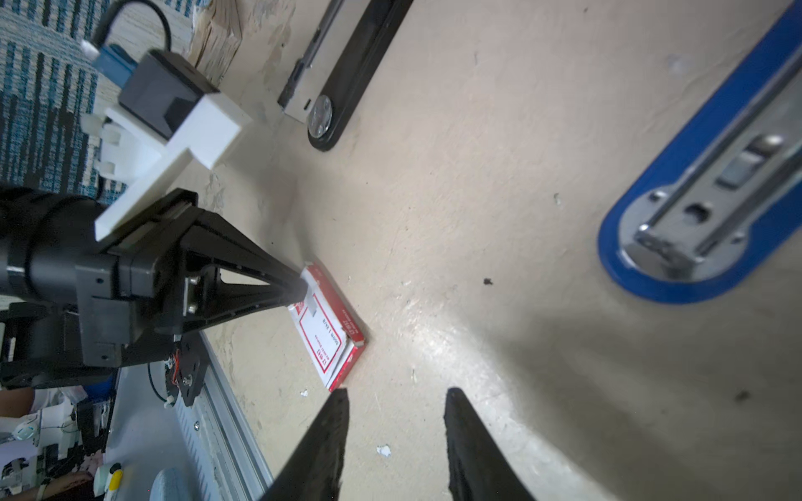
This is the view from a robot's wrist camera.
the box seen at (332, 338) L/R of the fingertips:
Left
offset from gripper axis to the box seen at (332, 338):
Left 4 cm and down 5 cm
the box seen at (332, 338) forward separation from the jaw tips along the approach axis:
8 cm
